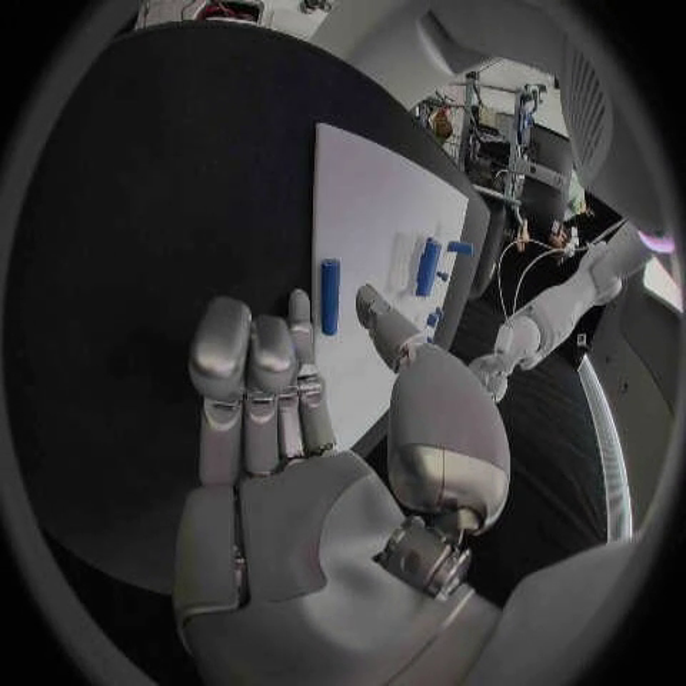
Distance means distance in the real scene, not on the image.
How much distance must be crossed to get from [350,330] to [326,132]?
5.94 inches

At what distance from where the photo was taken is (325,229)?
13.7cm

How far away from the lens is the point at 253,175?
93 millimetres

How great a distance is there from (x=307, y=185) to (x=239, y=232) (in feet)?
0.179

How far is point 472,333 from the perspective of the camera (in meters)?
1.862

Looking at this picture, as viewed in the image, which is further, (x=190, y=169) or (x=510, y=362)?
(x=510, y=362)

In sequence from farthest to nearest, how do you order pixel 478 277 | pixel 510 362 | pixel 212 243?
pixel 478 277
pixel 510 362
pixel 212 243

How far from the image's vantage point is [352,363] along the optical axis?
235 mm

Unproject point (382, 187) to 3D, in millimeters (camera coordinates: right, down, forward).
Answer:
(41, -114, 154)

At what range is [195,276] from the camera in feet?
0.313

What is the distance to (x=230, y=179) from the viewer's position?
8.6 cm

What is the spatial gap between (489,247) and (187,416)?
5.580 ft

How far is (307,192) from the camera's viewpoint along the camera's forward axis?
4.74 inches

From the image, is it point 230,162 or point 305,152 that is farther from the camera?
point 305,152

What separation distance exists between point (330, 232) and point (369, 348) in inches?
5.39

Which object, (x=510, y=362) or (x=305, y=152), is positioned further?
(x=510, y=362)

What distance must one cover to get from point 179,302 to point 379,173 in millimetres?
177

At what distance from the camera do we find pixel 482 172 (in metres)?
0.877

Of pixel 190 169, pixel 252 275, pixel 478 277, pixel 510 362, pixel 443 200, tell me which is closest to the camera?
pixel 190 169

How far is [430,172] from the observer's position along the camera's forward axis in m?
0.194

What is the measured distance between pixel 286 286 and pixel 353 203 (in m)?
0.078

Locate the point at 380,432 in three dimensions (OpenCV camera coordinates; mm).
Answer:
(123, 208, 520)

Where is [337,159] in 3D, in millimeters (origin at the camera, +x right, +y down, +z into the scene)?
(0, -107, 117)
